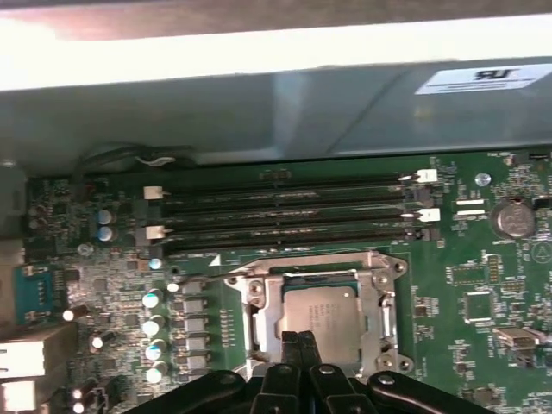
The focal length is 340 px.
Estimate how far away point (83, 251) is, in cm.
18.8
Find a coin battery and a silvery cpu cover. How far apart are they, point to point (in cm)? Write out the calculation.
Coin battery: pixel (511, 218), depth ≈ 18.8 cm
Silvery cpu cover: pixel (260, 309), depth ≈ 18.5 cm
Offset in the image plane ≈ 14.8 cm
Depth offset = 18.8 − 18.5 = 0.3 cm
Distance = √(offset in the image plane² + depth offset²) = √(14.8² + 0.3²) = 14.8 cm
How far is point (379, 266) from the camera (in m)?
0.189
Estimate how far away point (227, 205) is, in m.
0.190
